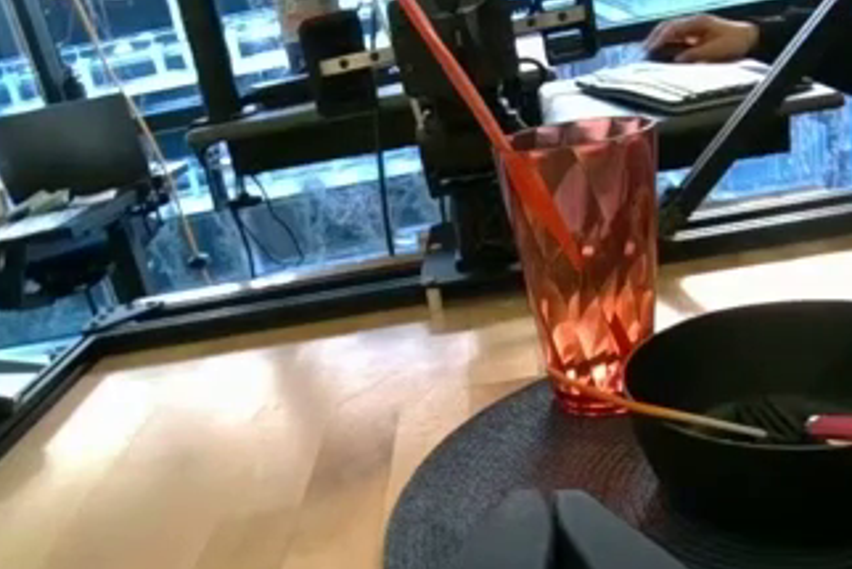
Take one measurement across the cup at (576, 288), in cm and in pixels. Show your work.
True size ≈ 17.1 cm
Endpoints: (576, 123), (576, 414)
Size in the image = 414 − 123 = 291 px
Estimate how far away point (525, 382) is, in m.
0.590
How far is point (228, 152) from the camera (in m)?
1.089
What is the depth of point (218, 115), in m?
1.099
